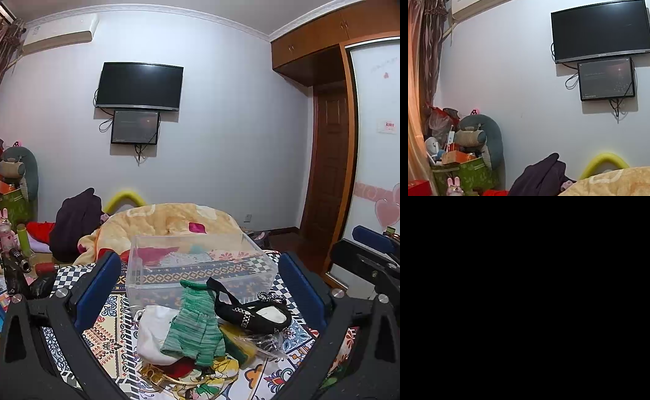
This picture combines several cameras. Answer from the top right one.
direct distance point (566, 109)–point (497, 50) (m) ... 0.86
point (588, 137) observed depth (m) ... 1.69
range to point (574, 109) (m) ... 1.75
depth to point (566, 109) (m) ... 1.78
estimated depth of point (490, 151) (m) ... 1.89
point (497, 50) depth value (m) ... 2.10
point (519, 36) depth (m) ... 2.00
